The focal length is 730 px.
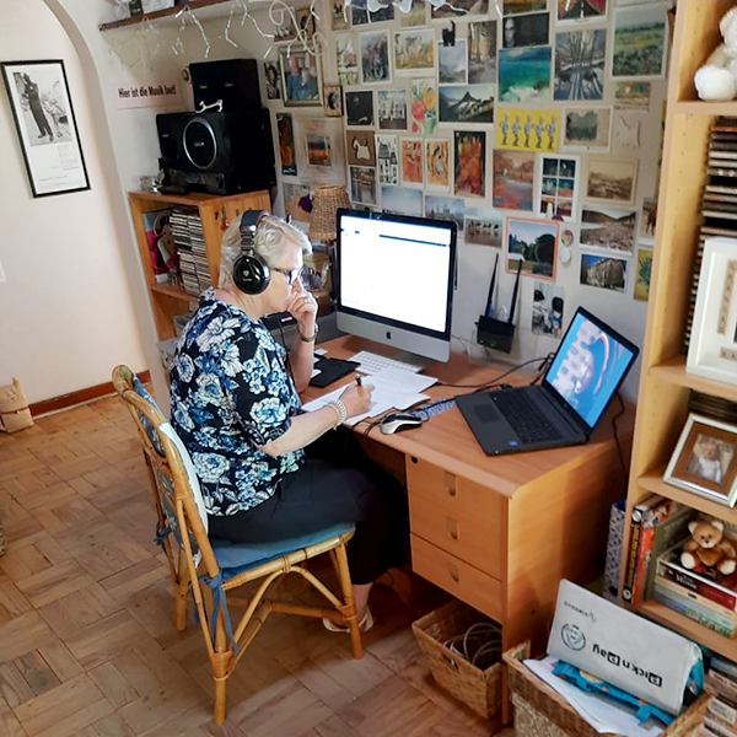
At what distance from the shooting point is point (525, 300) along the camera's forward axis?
211 cm

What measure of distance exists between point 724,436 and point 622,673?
54 cm

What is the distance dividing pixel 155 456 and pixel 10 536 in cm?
153

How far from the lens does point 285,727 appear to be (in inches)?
73.0

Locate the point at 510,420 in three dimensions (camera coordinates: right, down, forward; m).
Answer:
(0.35, 0.13, 1.79)

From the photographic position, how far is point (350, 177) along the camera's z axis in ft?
8.36

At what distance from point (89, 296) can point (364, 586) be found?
8.59ft

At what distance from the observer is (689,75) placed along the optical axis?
4.25 feet

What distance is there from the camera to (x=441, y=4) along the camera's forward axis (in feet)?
6.48

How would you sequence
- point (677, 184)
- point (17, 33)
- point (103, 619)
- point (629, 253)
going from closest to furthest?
point (677, 184) → point (629, 253) → point (103, 619) → point (17, 33)

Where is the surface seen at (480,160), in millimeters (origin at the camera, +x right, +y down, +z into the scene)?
(320, -593, 2078)

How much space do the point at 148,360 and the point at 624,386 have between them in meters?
2.20

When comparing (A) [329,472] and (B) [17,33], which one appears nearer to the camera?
(A) [329,472]

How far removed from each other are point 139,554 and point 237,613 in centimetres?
56

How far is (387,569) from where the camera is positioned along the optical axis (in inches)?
83.3

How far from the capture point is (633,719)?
4.85 feet

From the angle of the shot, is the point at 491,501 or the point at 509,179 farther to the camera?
the point at 509,179

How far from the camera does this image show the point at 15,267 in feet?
12.1

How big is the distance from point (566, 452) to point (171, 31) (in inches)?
92.7

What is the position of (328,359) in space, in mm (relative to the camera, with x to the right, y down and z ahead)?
(-127, -29, 2322)

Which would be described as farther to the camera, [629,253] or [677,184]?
[629,253]

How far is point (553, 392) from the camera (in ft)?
6.16

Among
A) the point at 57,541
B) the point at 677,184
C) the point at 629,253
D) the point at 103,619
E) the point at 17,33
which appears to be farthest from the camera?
the point at 17,33
